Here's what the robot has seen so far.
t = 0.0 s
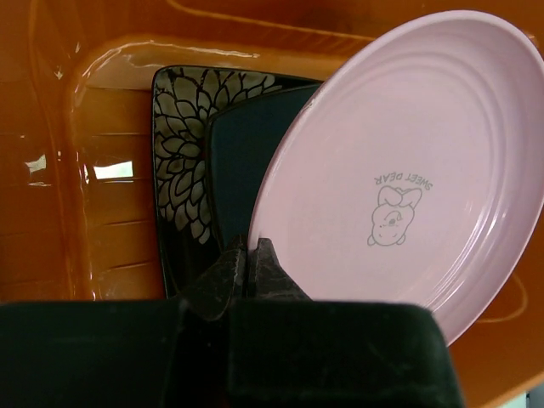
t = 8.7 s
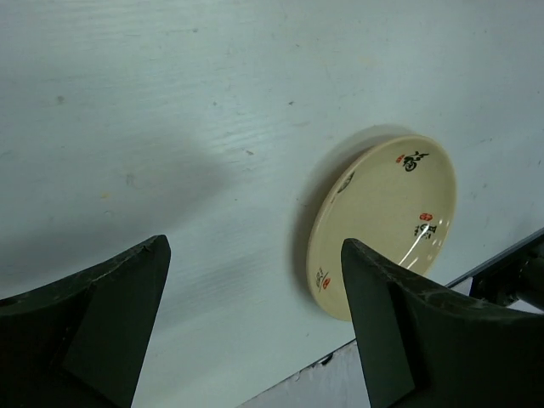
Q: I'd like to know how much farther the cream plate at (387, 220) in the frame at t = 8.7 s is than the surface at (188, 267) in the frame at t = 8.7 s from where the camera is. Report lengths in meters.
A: Roughly 0.069 meters
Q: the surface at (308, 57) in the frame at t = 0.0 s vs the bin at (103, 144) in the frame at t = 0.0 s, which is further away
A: The surface at (308, 57) in the frame at t = 0.0 s
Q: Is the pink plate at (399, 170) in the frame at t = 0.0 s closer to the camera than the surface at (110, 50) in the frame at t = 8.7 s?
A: No
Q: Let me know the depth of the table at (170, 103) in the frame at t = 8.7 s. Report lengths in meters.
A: Roughly 0.161 meters
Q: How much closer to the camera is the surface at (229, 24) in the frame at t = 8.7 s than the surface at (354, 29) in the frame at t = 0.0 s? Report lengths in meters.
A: 0.093 meters
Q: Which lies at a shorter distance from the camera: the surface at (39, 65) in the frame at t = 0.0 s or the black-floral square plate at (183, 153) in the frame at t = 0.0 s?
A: The surface at (39, 65) in the frame at t = 0.0 s
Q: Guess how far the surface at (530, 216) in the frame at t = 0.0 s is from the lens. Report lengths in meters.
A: Roughly 0.207 meters
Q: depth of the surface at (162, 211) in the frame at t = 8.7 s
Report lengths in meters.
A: Roughly 0.178 meters
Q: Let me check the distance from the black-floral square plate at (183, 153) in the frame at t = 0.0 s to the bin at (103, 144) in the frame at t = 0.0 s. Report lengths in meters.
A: Roughly 0.055 meters
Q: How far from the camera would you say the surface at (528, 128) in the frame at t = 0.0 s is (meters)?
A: Roughly 0.189 meters
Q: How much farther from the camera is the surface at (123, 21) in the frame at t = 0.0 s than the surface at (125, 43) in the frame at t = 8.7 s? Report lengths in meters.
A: 0.055 meters
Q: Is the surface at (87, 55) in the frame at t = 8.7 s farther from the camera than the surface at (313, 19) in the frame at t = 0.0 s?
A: No
